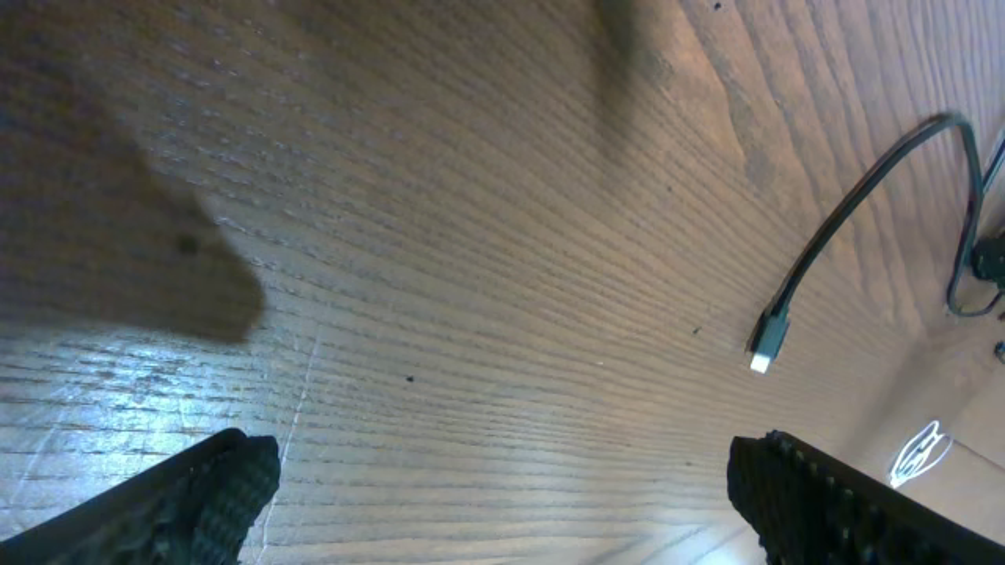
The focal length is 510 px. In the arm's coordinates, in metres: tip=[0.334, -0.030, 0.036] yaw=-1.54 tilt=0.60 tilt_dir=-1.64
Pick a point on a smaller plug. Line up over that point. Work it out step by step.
Smaller plug: pixel (773, 324)
Going straight down, the gripper lands at: (396, 337)
Offset right in the image ≈ 0.185 m
Offset up in the image ≈ -0.062 m, ignoring height (the point only appears above the landing spot because of the viewpoint)
Image right, in the arm's axes = (cos(yaw), sin(yaw)) = (cos(-1.54), sin(-1.54)) = (0.031, -1.000)
Image up, in the arm's axes = (-sin(yaw), cos(yaw)) = (1.000, 0.031)
Move = offset right * image right + offset up * image up = 0.185 * (0.031, -1.000) + (-0.062) * (1.000, 0.031) = (-0.056, -0.187) m
Target = tip + move = (0.334, -0.030) + (-0.056, -0.187) = (0.278, -0.217) m
Length of the move = sqrt((-0.056)^2 + (-0.187)^2) = 0.195 m
Lined up already (within 0.02 m)? 0.195 >= 0.02, so no
